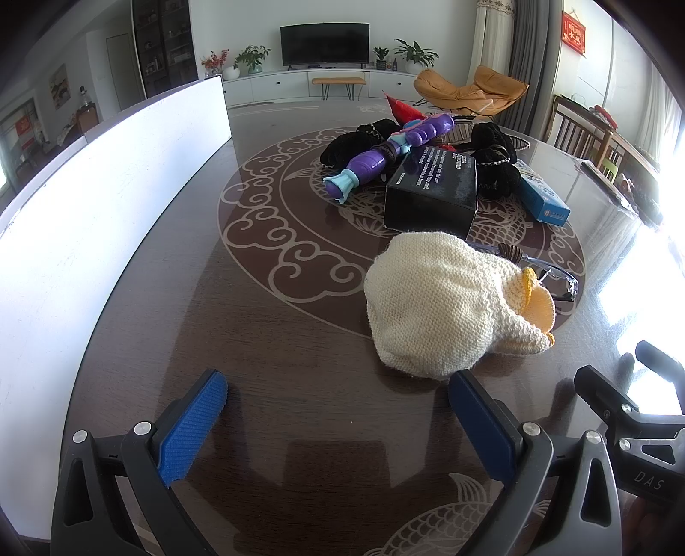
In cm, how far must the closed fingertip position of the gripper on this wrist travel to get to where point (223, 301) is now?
6.9

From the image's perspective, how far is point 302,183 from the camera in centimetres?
20.5

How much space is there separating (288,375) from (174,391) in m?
0.059

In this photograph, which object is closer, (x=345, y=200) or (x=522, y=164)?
(x=345, y=200)

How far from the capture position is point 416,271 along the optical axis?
0.095 meters

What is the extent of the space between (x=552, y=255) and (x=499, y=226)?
5.3 centimetres

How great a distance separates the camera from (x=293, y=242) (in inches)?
6.35

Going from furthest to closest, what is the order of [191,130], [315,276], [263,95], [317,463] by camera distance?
[263,95], [191,130], [315,276], [317,463]

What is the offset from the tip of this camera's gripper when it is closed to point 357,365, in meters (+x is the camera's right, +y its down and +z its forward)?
(0.010, -0.004, -0.015)

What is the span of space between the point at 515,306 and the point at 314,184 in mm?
173

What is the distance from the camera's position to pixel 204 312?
13.1cm

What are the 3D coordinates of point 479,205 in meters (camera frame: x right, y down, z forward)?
(0.123, -0.078, 0.192)

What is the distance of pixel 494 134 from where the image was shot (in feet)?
0.592

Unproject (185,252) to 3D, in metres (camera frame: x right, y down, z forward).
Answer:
(-0.104, -0.031, 0.160)

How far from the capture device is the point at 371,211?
0.591 ft

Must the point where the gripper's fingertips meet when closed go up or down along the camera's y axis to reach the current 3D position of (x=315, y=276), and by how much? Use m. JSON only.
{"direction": "up", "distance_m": 0.047}

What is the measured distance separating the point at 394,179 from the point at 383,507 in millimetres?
171

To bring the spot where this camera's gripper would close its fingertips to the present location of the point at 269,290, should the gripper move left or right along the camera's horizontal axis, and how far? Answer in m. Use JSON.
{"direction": "left", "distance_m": 0.035}

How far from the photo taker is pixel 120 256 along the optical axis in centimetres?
14.6

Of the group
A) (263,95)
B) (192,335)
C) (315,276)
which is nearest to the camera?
(192,335)

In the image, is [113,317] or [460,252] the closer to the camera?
[460,252]

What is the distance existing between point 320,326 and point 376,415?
1.98 inches

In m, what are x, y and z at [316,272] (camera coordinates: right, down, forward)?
(-0.011, -0.014, 0.147)

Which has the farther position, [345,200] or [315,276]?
[345,200]

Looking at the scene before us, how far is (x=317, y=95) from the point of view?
6.479 ft

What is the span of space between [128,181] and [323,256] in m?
0.162

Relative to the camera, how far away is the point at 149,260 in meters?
0.158
